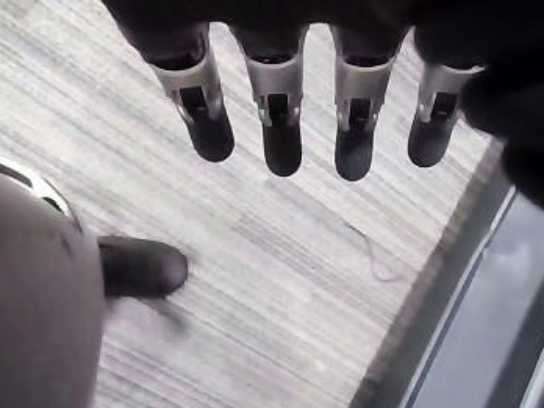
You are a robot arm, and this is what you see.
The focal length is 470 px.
Operator: Checking: how far is the surface at (132, 178) from my camera right now?
[a] 0.833 metres
[b] 0.572 metres
[c] 0.393 metres
Robot: [b]
Operator: Do you think the surface at (400, 280) or the surface at (471, 58) is closer to the camera?
[a] the surface at (400, 280)
[b] the surface at (471, 58)
Robot: [b]
Operator: What's the depth to the surface at (365, 277)?
[a] 0.976 metres
[b] 0.610 metres
Robot: [b]
Operator: Where along the depth axis is the surface at (52, 63), counting from the camera?
[a] 1.090 metres
[b] 0.575 metres
Robot: [b]
Operator: Tell me how far into the scene the surface at (127, 296) sits, measured from the camera.
[a] 0.783 metres
[b] 0.549 metres
Robot: [b]
Operator: I'm checking: the surface at (502, 271) further than 0.8 metres from the camera?
[a] Yes
[b] No
Robot: [b]
Operator: How far apart are the surface at (400, 280) and the surface at (502, 271) in real space, point to point?
[a] 0.136 metres
[b] 0.230 metres
Robot: [a]
